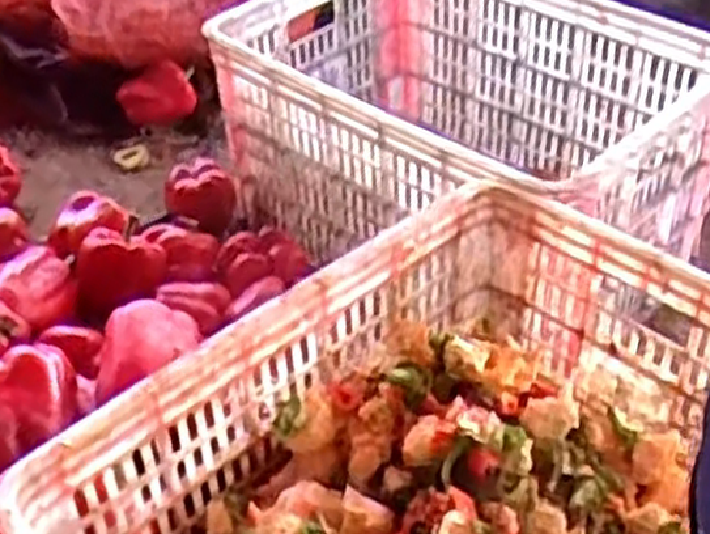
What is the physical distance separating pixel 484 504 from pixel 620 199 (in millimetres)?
379

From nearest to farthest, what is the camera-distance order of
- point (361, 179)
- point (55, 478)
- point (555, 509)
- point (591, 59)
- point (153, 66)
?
point (55, 478)
point (555, 509)
point (361, 179)
point (591, 59)
point (153, 66)

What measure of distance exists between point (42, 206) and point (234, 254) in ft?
1.351

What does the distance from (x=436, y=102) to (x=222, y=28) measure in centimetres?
40.2

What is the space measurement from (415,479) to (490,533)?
0.248ft

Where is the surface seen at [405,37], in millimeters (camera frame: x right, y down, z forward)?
(71, -319, 1412)

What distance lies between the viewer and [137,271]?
1124 mm

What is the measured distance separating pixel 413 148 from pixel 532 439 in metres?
0.314

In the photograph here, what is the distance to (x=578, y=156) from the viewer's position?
4.371 ft

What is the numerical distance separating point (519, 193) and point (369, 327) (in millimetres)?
178

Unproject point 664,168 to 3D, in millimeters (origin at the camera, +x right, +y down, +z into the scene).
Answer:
(317, -101, 1043)

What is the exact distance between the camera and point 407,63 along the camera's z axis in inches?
56.46

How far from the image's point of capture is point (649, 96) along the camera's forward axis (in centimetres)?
119.5

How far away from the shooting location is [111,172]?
1.442 meters

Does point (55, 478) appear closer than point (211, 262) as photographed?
Yes

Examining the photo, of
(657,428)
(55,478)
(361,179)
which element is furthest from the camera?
(361,179)

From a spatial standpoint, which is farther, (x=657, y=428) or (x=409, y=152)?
(x=409, y=152)

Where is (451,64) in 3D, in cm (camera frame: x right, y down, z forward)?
(13.2, -27.6, 139.0)

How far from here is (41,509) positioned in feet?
2.253

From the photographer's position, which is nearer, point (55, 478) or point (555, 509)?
point (55, 478)

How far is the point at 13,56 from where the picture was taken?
1.538 m

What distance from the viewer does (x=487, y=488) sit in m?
0.778

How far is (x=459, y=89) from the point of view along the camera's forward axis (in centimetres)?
140.8
